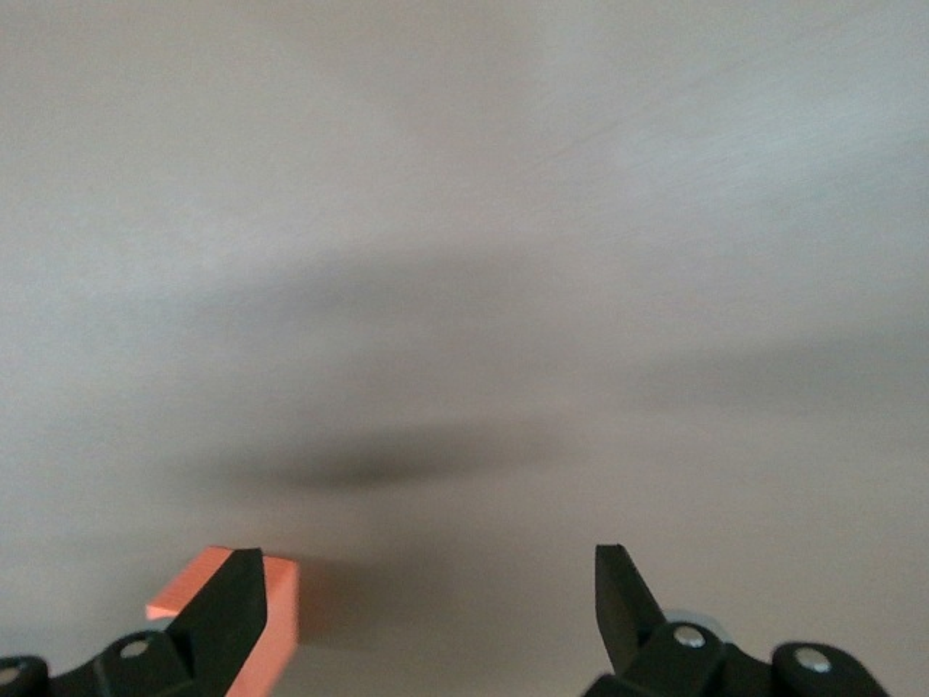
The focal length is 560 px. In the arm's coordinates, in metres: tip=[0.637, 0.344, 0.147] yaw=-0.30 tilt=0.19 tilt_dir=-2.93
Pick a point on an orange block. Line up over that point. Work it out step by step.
Orange block: pixel (276, 646)
Going straight down, the gripper lands at: (489, 407)
Offset right in the picture: about -0.124 m
Offset up in the picture: about -0.147 m
Picture right, in the arm's axes = (cos(yaw), sin(yaw)) = (cos(-0.30), sin(-0.30)) = (0.955, -0.296)
Picture up, in the arm's axes = (-sin(yaw), cos(yaw)) = (0.296, 0.955)
Move = offset right * picture right + offset up * picture up = -0.124 * (0.955, -0.296) + (-0.147) * (0.296, 0.955) = (-0.162, -0.104) m
Target = tip + move = (0.637, 0.344) + (-0.162, -0.104) = (0.475, 0.240) m
Length of the move = sqrt((-0.162)^2 + (-0.104)^2) = 0.193 m
Lined up to begin with (within 0.02 m)? 0.193 >= 0.02, so no
